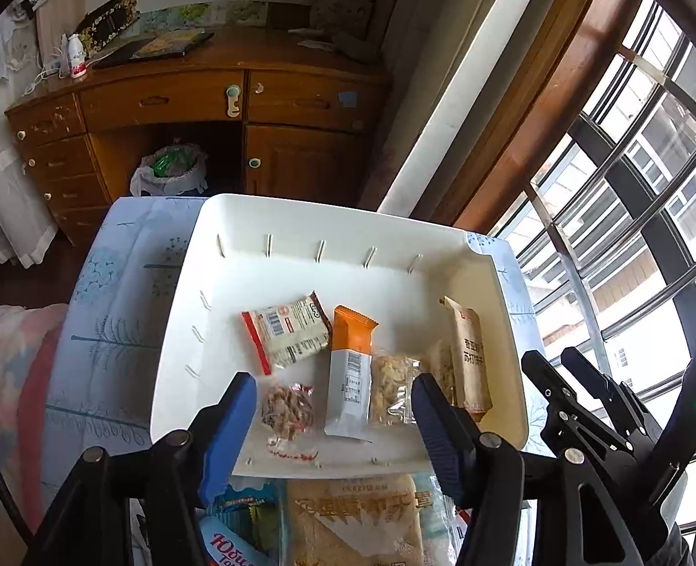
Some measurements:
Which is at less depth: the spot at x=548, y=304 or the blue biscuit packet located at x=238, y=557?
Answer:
blue biscuit packet located at x=238, y=557
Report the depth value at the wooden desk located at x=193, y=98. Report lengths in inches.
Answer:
23.0
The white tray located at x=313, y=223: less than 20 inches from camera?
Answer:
yes
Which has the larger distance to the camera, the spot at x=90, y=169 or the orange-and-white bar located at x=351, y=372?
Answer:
spot at x=90, y=169
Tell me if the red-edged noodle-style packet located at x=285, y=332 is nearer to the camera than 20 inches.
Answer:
yes
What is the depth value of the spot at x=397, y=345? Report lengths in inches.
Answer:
13.1
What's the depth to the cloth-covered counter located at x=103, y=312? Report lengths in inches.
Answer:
10.3
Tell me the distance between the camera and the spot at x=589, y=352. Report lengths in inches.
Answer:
15.0
